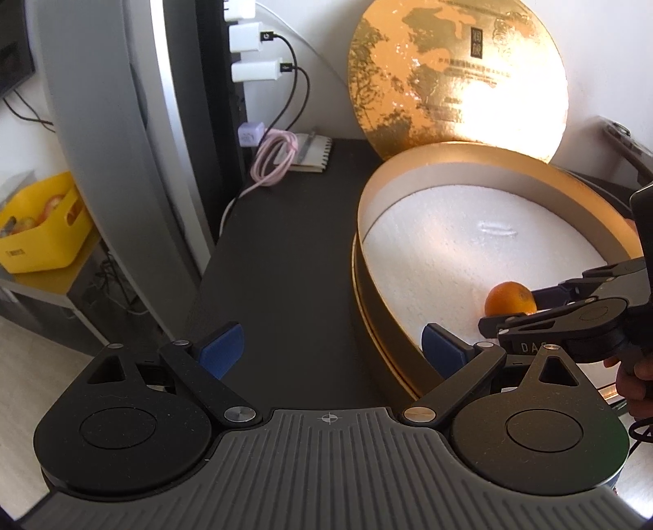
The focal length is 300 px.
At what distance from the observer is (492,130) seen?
0.376m

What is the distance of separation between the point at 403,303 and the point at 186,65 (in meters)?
0.376

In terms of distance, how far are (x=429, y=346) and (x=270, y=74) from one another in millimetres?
382

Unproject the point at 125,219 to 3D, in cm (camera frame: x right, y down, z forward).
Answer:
(-32.6, -6.0, 39.4)

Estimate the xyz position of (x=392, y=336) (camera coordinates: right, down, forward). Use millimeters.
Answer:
(34, 45, 169)

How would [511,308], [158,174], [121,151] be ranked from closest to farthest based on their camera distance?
[511,308], [121,151], [158,174]

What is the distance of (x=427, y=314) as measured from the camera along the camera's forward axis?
0.823 ft

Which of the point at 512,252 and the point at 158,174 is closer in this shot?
the point at 512,252

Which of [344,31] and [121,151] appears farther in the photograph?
[344,31]

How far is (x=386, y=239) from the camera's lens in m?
0.313

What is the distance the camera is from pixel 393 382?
190 millimetres

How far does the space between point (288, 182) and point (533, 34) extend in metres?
0.451

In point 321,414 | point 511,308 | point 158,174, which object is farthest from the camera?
point 158,174

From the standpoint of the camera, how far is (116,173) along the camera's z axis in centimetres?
33.2

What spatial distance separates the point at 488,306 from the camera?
23.1 centimetres

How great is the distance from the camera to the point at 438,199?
36.1 centimetres

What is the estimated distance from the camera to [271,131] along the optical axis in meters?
0.415

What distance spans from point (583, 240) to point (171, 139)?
55.9cm

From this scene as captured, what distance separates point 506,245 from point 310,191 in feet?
0.843

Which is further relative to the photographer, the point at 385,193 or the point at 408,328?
the point at 385,193

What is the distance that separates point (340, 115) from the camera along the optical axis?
1.606 ft

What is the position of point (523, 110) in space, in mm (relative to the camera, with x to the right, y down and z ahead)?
(285, -221, 354)

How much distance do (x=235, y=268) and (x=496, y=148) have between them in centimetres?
35.7
